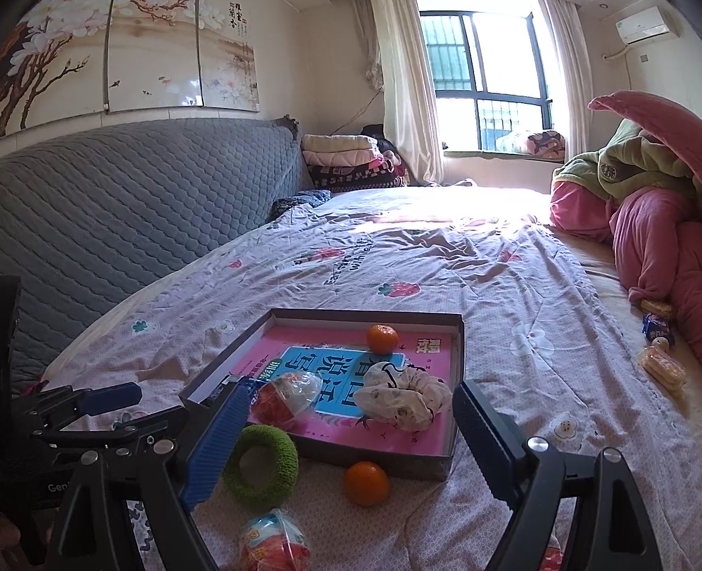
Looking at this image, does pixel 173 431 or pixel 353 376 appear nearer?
pixel 173 431

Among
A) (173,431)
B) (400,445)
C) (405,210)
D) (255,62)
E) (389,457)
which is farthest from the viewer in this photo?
(255,62)

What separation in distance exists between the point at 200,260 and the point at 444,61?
353.8 centimetres

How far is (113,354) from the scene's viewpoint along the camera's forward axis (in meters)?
0.41

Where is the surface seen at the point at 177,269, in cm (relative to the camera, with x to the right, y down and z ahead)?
(-59.5, -6.4, 87.7)

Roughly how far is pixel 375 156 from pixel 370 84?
119.0 centimetres

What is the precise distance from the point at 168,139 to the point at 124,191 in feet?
1.00

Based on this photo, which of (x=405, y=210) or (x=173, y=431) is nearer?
(x=173, y=431)

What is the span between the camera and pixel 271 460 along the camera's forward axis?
23.4cm

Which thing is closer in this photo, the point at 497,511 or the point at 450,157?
the point at 497,511

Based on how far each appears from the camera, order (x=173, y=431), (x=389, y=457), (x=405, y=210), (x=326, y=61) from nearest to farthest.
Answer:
(x=173, y=431), (x=389, y=457), (x=405, y=210), (x=326, y=61)

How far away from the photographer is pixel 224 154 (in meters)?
1.15

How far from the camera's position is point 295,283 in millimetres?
606

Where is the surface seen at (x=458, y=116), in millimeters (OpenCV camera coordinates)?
(1247, -2011, 2875)

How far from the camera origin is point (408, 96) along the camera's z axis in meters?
2.25

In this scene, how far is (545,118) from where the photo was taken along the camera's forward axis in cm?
252.2

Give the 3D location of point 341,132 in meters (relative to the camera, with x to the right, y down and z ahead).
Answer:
(-0.090, -1.513, 2.601)

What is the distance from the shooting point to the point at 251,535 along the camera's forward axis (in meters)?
0.13

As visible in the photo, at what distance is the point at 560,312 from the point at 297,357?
0.42 m

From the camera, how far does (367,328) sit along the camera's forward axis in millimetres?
426

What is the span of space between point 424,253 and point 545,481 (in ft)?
2.10

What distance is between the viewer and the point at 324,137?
73.50 inches

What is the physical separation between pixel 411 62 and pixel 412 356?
2.80m
